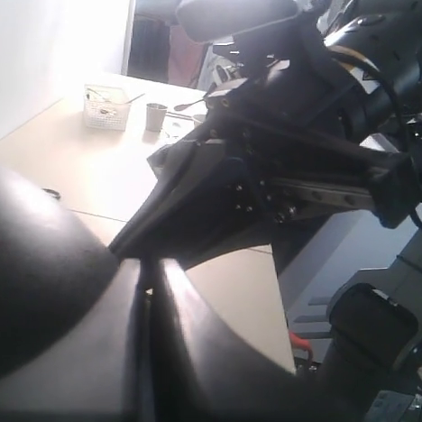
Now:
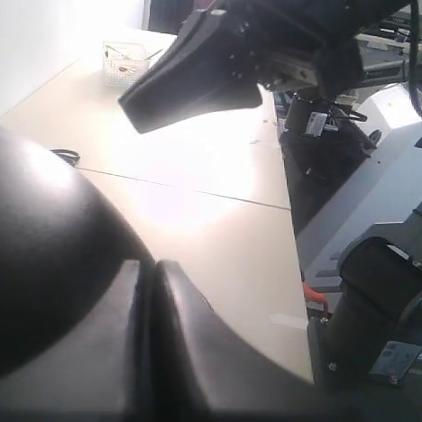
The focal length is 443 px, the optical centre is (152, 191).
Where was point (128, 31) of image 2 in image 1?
[109, 75]
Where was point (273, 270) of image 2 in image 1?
[261, 316]
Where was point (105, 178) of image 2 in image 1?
[91, 218]
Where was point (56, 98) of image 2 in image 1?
[38, 137]
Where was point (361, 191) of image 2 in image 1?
[336, 236]
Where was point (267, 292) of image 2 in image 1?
[256, 339]
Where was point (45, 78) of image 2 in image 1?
[27, 118]
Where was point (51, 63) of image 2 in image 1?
[34, 103]
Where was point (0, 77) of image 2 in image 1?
out of view
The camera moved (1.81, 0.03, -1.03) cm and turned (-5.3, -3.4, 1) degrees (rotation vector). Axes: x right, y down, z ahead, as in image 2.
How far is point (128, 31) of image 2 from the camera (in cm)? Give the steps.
Same point in image 1: (109, 75)
Lens distortion: small
With the camera's turn undone = (109, 75) rotated by (5.3, 3.4, -1) degrees = (132, 31)
Shift in x = 132 - 128 = 4 px, too small to triangulate
Depth by eye: about 176.5 cm
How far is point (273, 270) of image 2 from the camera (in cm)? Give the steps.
Same point in image 1: (261, 316)
Lens distortion: small
With the camera's turn undone = (261, 316) rotated by (5.3, 3.4, -1) degrees = (288, 272)
Shift in x = 288 - 273 = 15 px
Pixels from centre = 288 - 152 = 136 px
Depth = (focal length * move right - pixels from centre * move ahead) / shift = (443 * 1.81 - 136 * (-1.03)) / 15 = (801.83 - (-140.08)) / 15 = 941.91 / 15 = 62.8 cm
